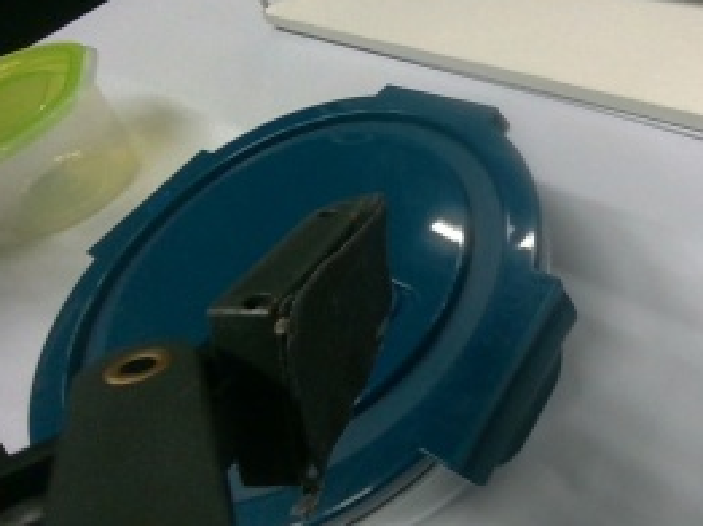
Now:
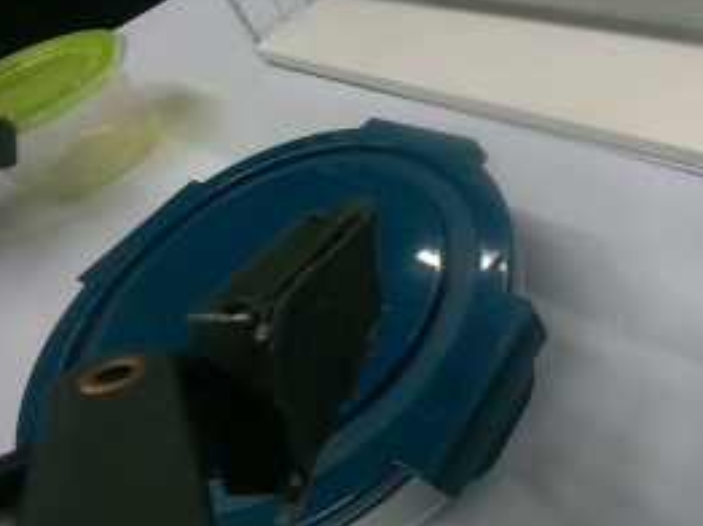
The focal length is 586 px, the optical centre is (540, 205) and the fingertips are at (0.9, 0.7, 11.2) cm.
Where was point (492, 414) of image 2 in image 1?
[521, 400]
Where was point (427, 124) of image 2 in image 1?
[447, 92]
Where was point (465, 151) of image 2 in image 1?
[486, 120]
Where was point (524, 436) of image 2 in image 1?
[551, 417]
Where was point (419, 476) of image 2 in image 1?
[445, 464]
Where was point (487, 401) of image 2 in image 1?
[516, 386]
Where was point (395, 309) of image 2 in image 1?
[417, 287]
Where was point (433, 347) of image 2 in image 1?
[458, 327]
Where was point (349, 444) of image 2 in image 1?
[370, 430]
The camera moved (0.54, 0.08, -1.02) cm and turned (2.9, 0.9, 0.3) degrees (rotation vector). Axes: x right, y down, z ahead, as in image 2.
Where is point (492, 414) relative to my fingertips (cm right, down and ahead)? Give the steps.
Same point in image 1: (521, 400)
Lens distortion: small
With the camera's turn undone = (521, 400) rotated by (-2.9, -0.9, -0.3) degrees = (512, 434)
Disparity in x = 512 - 492 = 20 px
Pixels from centre = 512 - 540 = -28 px
Depth = (focal length * move right - pixels from centre * move ahead) / disparity = (586 * 0.54 - (-28) * (-1.02)) / 20 = (316.44 - 28.56) / 20 = 287.88 / 20 = 14.4 cm
Right of the camera = (x - centre x) * depth / focal length = (492 - 540) * 14.4 / 586 = -1.2 cm
Down from the camera = (y - centre y) * depth / focal length = (414 - 205) * 14.4 / 586 = 5.1 cm
From the fingertips = (right, down, depth) - fingertips = (-1.2, 5.1, 14.4) - (0.9, 0.7, 11.2) = (-2.1, 4.4, 3.2) cm
Would closing now pinch that exact spot? no
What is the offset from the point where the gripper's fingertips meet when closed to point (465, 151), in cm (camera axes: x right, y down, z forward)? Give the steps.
Same point in image 1: (486, 120)
Lens distortion: small
With the camera's turn undone = (486, 120) rotated by (-2.9, -0.9, -0.3) degrees = (477, 150)
Disparity in x = 477 - 465 = 12 px
Pixels from centre = 477 - 540 = -63 px
Depth = (focal length * move right - pixels from centre * move ahead) / disparity = (586 * 0.54 - (-63) * (-1.02)) / 12 = (316.44 - 64.26) / 12 = 252.18 / 12 = 21.0 cm
Right of the camera = (x - centre x) * depth / focal length = (465 - 540) * 21.0 / 586 = -2.7 cm
Down from the camera = (y - centre y) * depth / focal length = (151 - 205) * 21.0 / 586 = -1.9 cm
From the fingertips = (right, down, depth) - fingertips = (-2.7, -1.9, 21.0) - (0.9, 0.7, 11.2) = (-3.6, -2.6, 9.8) cm
Would closing now pinch that exact spot? no
